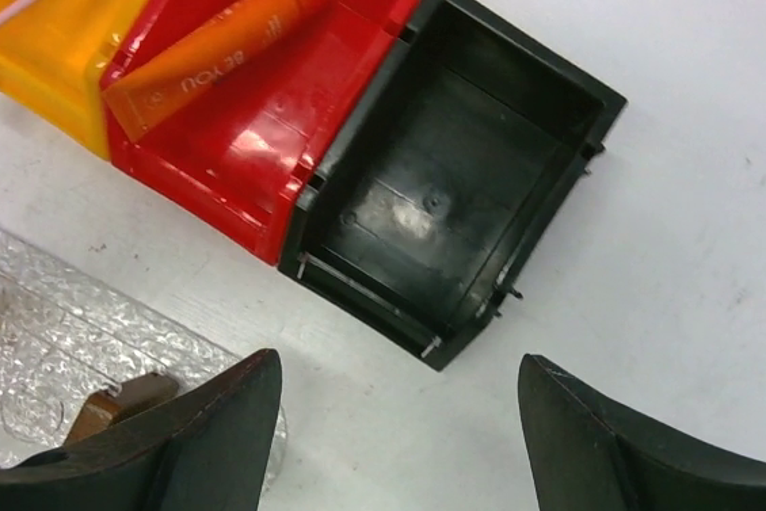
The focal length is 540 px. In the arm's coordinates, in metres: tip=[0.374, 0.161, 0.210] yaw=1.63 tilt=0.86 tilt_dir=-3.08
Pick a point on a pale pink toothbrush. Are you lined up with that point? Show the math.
Pale pink toothbrush: at (2, 16)
Where the gripper would land, going straight down: (403, 324)
Error right in the picture: about -0.238 m
Error up in the picture: about 0.181 m
Picture right, in the arm's axes = (cos(yaw), sin(yaw)) = (cos(1.63), sin(1.63)) = (-0.059, 0.998)
Picture up, in the arm's axes = (-sin(yaw), cos(yaw)) = (-0.998, -0.059)
Move = error right * picture right + error up * picture up = -0.238 * (-0.059, 0.998) + 0.181 * (-0.998, -0.059) = (-0.167, -0.248) m
Goal = tip + move = (0.374, 0.161) + (-0.167, -0.248) = (0.207, -0.087) m
Distance to move = sqrt((-0.167)^2 + (-0.248)^2) = 0.299 m
Lined up (within 0.02 m)? 0.299 >= 0.02, so no
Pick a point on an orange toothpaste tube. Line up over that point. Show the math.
Orange toothpaste tube: at (159, 88)
Where the gripper would land, going straight down: (403, 324)
Error right in the picture: about -0.134 m
Error up in the picture: about 0.131 m
Picture right, in the arm's axes = (cos(yaw), sin(yaw)) = (cos(1.63), sin(1.63)) = (-0.059, 0.998)
Picture up, in the arm's axes = (-sin(yaw), cos(yaw)) = (-0.998, -0.059)
Move = error right * picture right + error up * picture up = -0.134 * (-0.059, 0.998) + 0.131 * (-0.998, -0.059) = (-0.123, -0.141) m
Goal = tip + move = (0.374, 0.161) + (-0.123, -0.141) = (0.251, 0.020) m
Distance to move = sqrt((-0.123)^2 + (-0.141)^2) = 0.187 m
Lined up before the move (within 0.02 m)? 0.187 >= 0.02, so no
